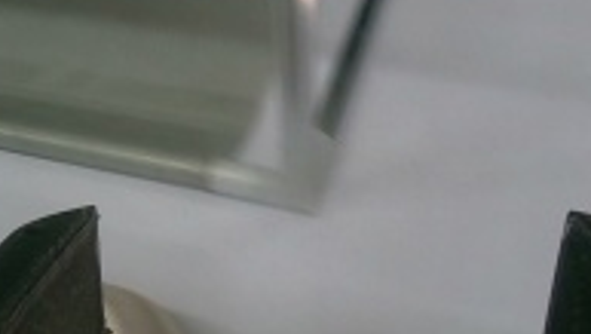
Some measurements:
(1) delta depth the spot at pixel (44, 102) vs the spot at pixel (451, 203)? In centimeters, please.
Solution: 3.5 cm
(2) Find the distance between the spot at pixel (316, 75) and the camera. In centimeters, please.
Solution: 25.8 cm
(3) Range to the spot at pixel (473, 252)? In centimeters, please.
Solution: 20.3 cm
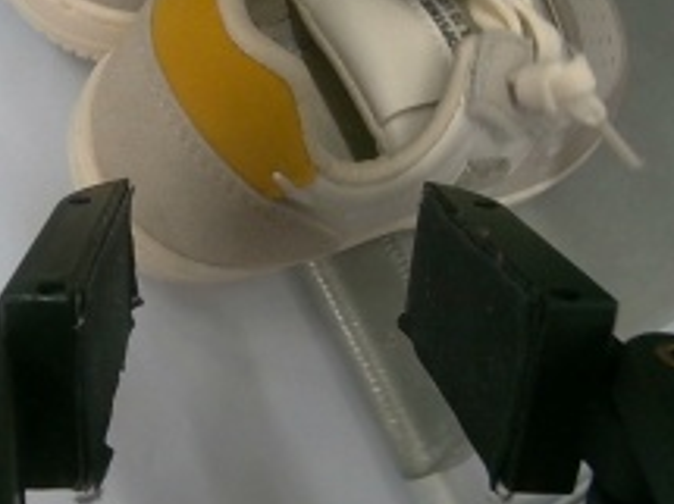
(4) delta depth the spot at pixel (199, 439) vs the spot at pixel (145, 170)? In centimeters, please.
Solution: 5.8 cm
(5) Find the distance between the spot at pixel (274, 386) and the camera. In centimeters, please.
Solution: 17.6 cm
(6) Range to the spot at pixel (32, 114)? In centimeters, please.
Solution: 16.4 cm
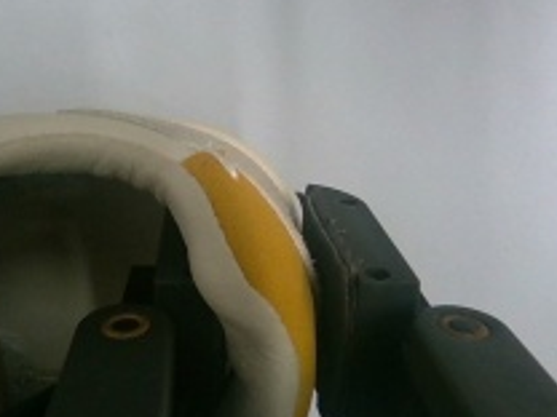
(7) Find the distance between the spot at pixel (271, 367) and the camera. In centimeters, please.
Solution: 7.9 cm
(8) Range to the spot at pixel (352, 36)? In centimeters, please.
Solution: 14.1 cm
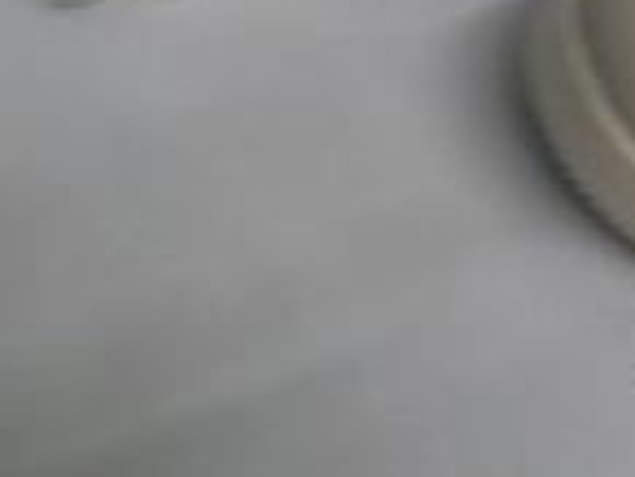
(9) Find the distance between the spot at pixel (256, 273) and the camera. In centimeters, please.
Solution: 18.0 cm
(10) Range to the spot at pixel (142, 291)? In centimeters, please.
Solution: 17.2 cm
